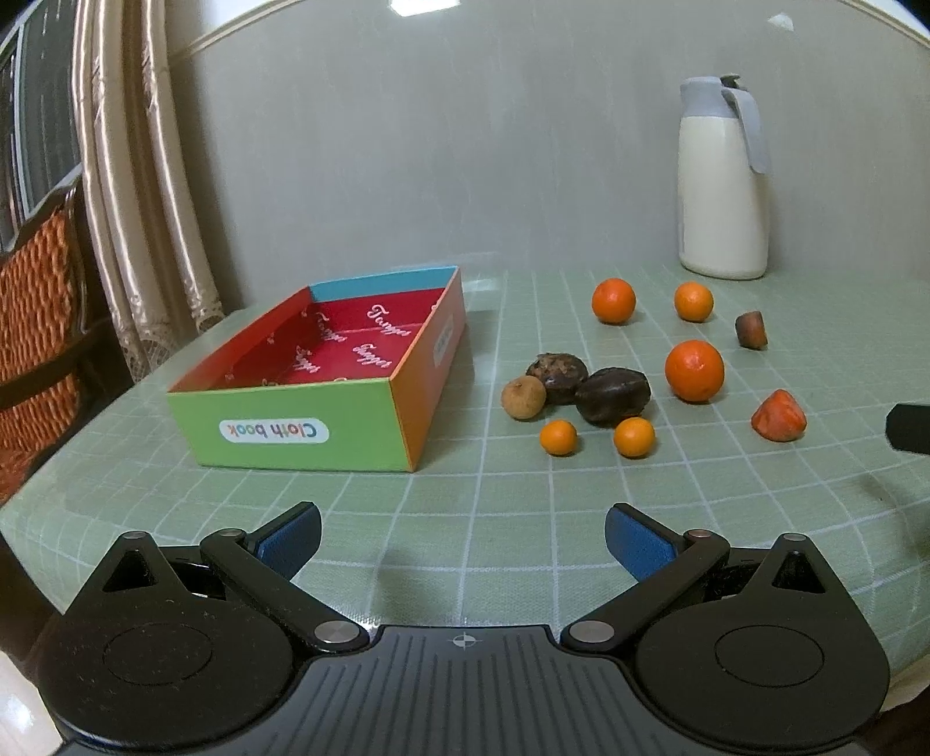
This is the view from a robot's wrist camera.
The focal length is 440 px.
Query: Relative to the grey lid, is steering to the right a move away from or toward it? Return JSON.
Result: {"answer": "toward"}
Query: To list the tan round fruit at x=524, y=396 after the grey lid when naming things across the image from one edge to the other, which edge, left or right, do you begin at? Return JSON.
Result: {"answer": "right"}
